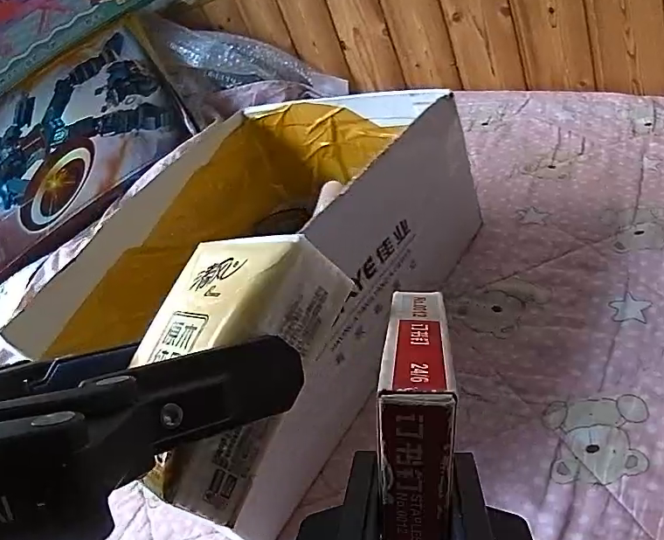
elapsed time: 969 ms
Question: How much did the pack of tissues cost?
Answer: I can't tell its cost from the photo.

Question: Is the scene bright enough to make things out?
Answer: Yes, it's well lit

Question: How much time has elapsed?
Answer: 969 ms

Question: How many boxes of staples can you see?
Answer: Just one

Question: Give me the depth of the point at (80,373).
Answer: Around 14.8 centimetres.

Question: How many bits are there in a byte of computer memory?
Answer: Eight bits

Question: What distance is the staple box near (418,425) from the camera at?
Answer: Around 9.2 centimetres.

